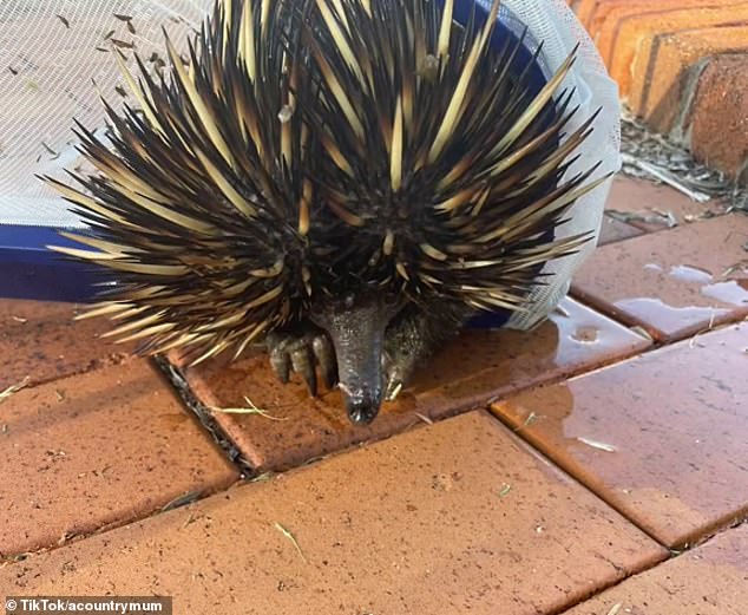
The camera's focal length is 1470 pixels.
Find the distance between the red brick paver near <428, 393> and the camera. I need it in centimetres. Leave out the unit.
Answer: 71.9
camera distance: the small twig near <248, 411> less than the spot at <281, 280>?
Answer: No.
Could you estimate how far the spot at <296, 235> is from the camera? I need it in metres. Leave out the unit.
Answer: 0.591
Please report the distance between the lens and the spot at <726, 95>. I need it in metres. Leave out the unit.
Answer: 1.003
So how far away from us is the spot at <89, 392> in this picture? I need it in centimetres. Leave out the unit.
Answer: 72.2
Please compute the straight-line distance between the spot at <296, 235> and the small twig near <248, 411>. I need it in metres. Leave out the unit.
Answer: 0.141
